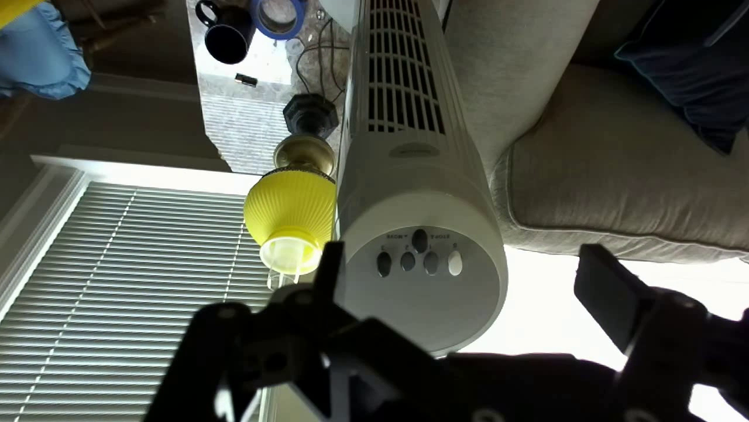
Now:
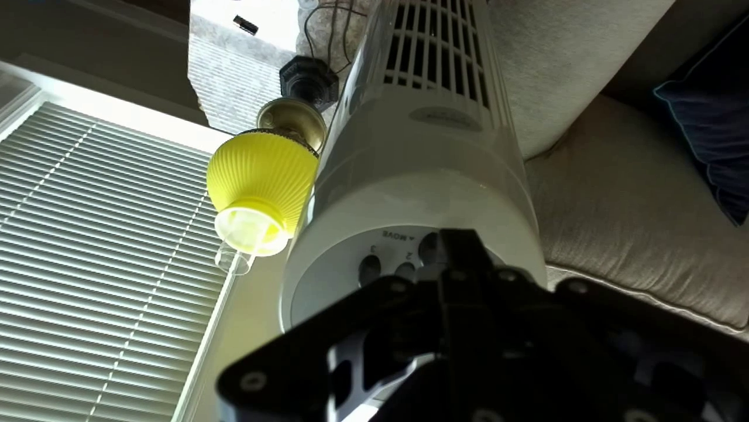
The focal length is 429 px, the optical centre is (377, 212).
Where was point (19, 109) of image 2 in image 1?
[72, 193]
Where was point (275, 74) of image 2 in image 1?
[280, 115]
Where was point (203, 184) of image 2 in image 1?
[240, 223]
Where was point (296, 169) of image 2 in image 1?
[316, 196]
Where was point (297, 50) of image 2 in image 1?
[294, 90]
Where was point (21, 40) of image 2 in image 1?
[58, 133]
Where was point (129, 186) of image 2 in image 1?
[178, 238]
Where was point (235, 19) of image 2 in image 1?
[236, 76]
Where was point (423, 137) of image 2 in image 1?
[399, 168]
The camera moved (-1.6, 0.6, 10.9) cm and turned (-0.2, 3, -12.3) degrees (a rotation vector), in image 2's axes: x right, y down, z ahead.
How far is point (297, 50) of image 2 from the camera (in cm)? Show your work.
In image 1: (294, 90)
Lens distortion: small
Corrected for the turn = (294, 90) rotated by (0.2, -3, 12.3) degrees = (299, 70)
Shift in y = 70 − 50 = 20 px
Pixels from centre = 70 − 212 = -142 px
Depth = (focal length × move down − pixels from centre × move ahead) ÷ shift = (429 × 0.6 − (-142) × 10.9) ÷ 20 = (257.4 − (-1547.8)) ÷ 20 = 1805.2 ÷ 20 = 90.3 cm
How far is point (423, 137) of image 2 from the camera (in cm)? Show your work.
In image 1: (399, 168)
Lens distortion: small
Corrected for the turn = (399, 168) rotated by (0.2, -3, 12.3) degrees = (386, 170)
Shift in x = 386 − 423 = -37 px
Pixels from centre = 386 − 377 = 9 px
Depth = (focal length × move right − pixels from centre × move ahead) ÷ shift = (429 × (-1.6) − 9 × 10.9) ÷ (-37) = (-686.4 − 98.1) ÷ (-37) = -784.5 ÷ (-37) = 21.2 cm
